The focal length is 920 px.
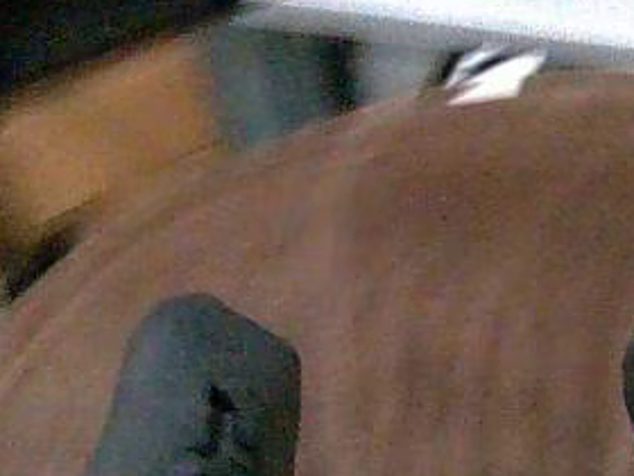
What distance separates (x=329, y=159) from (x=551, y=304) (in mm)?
186

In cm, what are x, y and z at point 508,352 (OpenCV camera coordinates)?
(10.8, 6.5, 51.0)

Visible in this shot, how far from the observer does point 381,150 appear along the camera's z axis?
1.938 ft

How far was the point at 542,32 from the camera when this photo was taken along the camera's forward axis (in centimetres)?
67.4

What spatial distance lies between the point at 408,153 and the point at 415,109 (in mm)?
40

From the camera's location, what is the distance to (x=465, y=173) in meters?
0.547

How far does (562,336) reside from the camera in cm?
48.9

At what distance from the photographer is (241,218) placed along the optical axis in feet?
1.999

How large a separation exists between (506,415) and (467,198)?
0.128 meters

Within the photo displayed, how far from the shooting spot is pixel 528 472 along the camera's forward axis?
0.501 m

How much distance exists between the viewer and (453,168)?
0.553 m

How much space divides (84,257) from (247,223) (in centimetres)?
11.8

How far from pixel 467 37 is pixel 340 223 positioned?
231 mm

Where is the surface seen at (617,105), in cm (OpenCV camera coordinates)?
(17.1, -7.5, 51.5)

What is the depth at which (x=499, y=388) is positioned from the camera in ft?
1.682

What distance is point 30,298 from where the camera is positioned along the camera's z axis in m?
0.637

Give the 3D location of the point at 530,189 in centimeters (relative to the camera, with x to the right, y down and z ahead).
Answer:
(12.2, -2.7, 51.8)

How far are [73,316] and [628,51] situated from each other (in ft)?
1.320
